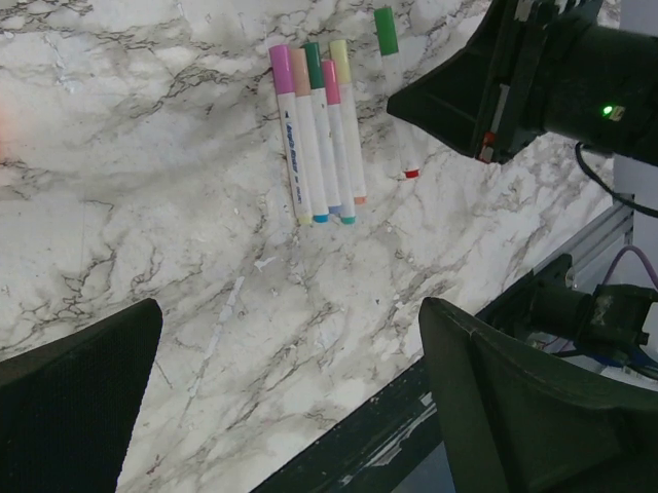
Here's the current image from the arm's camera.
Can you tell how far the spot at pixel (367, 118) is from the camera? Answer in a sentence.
The spot at pixel (367, 118) lies at roughly 14.2 inches from the camera.
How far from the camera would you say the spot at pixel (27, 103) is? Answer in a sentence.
The distance between the lens and the spot at pixel (27, 103) is 8.5 inches.
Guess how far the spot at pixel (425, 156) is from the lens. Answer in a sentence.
The spot at pixel (425, 156) has a depth from the camera of 16.3 inches.
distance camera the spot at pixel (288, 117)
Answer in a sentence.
Measured from the camera, the spot at pixel (288, 117) is 12.1 inches away.
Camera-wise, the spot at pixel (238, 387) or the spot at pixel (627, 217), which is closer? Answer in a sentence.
Between the spot at pixel (238, 387) and the spot at pixel (627, 217), the one that comes first in depth is the spot at pixel (238, 387).
